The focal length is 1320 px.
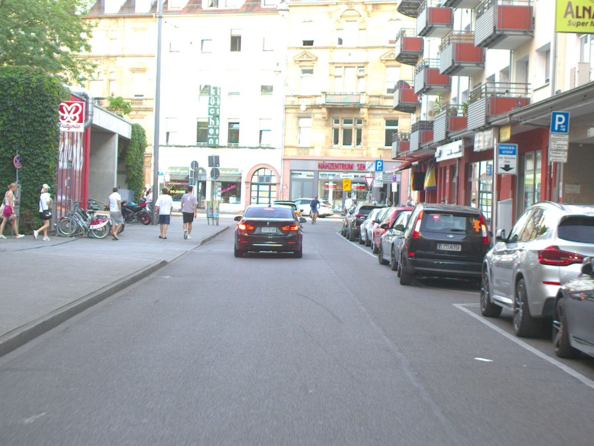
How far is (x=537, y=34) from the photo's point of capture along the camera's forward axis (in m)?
40.9

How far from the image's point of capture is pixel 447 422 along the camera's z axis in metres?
9.35

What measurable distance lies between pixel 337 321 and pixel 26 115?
1119 inches

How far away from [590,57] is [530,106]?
2.19m

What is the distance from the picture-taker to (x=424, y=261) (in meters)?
24.6

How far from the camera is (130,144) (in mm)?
67573

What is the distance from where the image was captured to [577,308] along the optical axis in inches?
544

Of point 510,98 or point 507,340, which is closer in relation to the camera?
point 507,340

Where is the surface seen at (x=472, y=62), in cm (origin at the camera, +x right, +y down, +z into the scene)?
(674, -612, 5077)

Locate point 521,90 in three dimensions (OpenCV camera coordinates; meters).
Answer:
(7.59, -4.44, 44.63)

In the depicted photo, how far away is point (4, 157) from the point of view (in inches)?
1708

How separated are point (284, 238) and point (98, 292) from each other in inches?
552

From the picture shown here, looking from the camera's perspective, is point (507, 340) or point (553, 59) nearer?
point (507, 340)

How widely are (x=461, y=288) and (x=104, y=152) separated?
38.2 metres

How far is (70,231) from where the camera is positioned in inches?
1759

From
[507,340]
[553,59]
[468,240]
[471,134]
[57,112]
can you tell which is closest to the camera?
[507,340]

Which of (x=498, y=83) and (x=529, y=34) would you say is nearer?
(x=529, y=34)

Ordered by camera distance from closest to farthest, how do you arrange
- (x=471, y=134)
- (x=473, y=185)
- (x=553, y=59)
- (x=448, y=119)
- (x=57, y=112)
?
(x=553, y=59)
(x=57, y=112)
(x=471, y=134)
(x=473, y=185)
(x=448, y=119)

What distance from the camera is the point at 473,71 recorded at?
172 feet

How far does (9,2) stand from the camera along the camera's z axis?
5591 cm

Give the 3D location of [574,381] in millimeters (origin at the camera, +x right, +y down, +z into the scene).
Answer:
(2555, 1451, 12162)

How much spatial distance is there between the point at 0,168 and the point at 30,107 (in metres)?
2.22

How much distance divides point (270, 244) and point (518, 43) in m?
13.4
